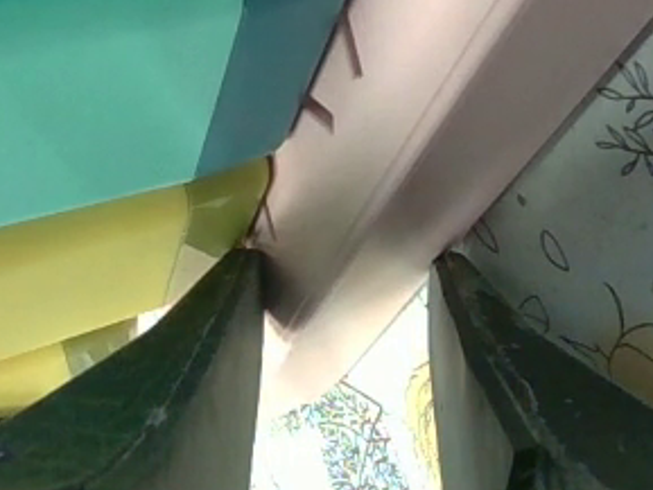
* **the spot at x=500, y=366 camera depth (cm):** 9.6
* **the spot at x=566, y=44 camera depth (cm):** 9.6
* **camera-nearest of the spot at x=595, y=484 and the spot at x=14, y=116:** spot at x=595, y=484
